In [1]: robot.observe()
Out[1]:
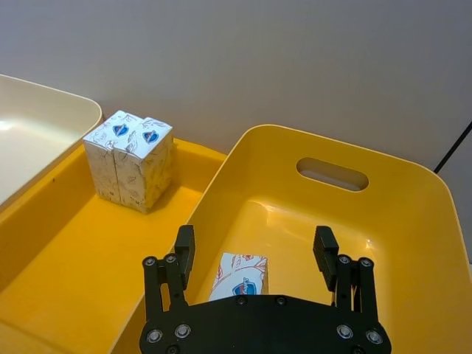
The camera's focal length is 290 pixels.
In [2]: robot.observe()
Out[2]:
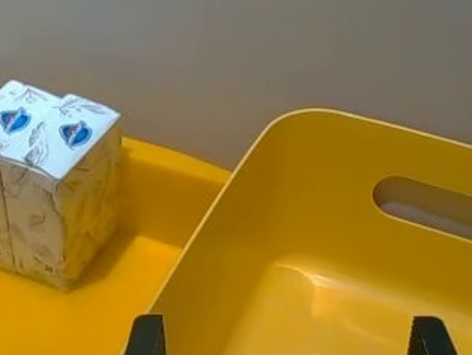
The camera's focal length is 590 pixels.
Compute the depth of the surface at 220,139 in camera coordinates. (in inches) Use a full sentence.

The range from the camera to the surface at 220,139 is 14.2 inches.

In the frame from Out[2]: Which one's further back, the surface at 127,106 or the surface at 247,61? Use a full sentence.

For the surface at 127,106 versus the surface at 247,61, the deeper object is the surface at 127,106.

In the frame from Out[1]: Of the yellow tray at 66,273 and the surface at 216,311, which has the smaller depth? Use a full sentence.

Comparing the yellow tray at 66,273 and the surface at 216,311, the smaller distance from the camera belongs to the surface at 216,311.

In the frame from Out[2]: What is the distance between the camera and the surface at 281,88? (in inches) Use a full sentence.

From the look of it, the surface at 281,88 is 12.7 inches from the camera.

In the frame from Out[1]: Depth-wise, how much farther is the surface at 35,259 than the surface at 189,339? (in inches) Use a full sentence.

Seen from the camera, the surface at 35,259 lies further off than the surface at 189,339 by about 7.8 inches.

